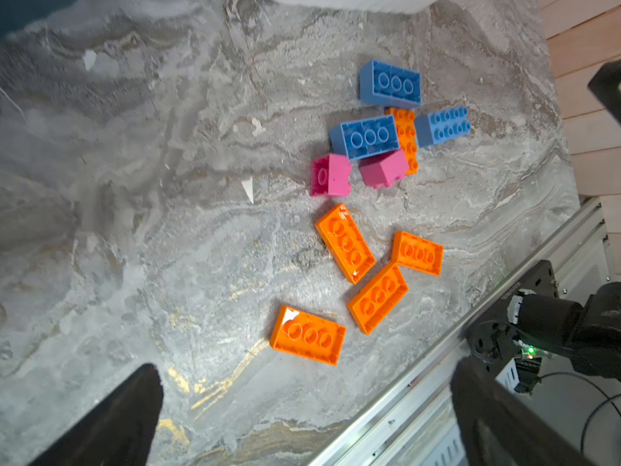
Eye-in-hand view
1. If the stray blue brick @ (444, 125) tows the orange brick @ (306, 336) behind it, which way is the pair heading in the image, left or right?
A) left
B) right
B
2. If a marble started at the stray blue brick @ (444, 125) and rolled straight toward the right edge of the photo, would it cross the photo's centre line?
A) no
B) yes
A
3. Zoomed in at the bottom of this image and scrolling up, which of the pink brick @ (330, 168) or the orange brick @ (306, 336) comes into view first?
A) the pink brick
B) the orange brick
B
